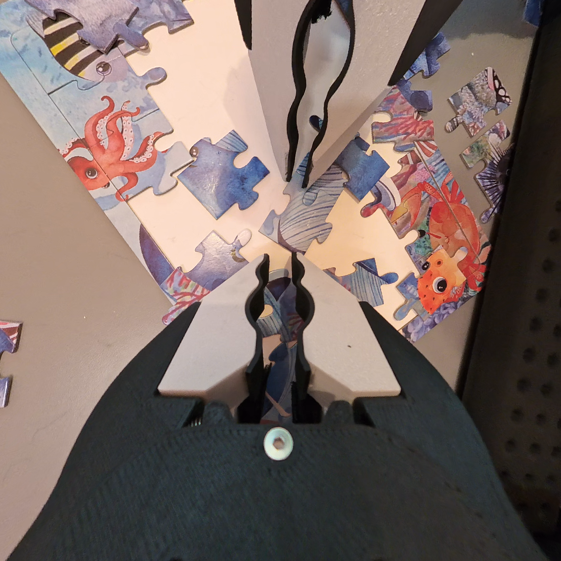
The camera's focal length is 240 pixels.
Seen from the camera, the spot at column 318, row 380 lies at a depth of 0.068 m.
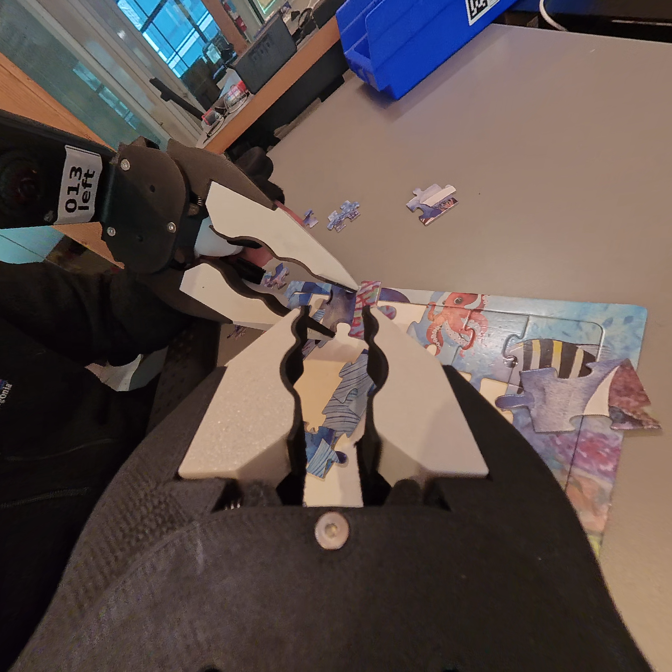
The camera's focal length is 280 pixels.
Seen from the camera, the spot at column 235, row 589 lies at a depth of 0.043 m.
